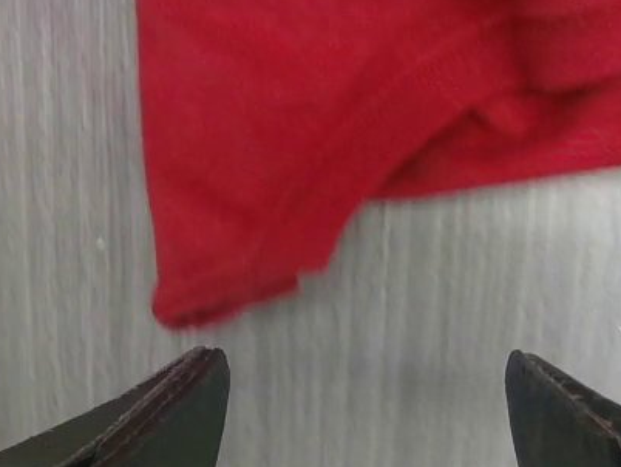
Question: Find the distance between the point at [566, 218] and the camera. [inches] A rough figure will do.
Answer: About 7 inches from the camera.

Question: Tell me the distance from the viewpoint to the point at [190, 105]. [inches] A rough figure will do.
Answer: Close to 8 inches.

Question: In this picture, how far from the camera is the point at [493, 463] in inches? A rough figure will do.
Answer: That's 8 inches.

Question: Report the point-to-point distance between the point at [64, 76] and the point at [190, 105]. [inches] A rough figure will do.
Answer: Approximately 2 inches.

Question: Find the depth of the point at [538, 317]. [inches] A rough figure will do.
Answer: Somewhere near 8 inches.

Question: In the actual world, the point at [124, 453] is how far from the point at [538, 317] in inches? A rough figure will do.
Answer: Straight line: 6 inches.

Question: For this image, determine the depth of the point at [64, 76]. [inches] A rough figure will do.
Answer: About 9 inches from the camera.

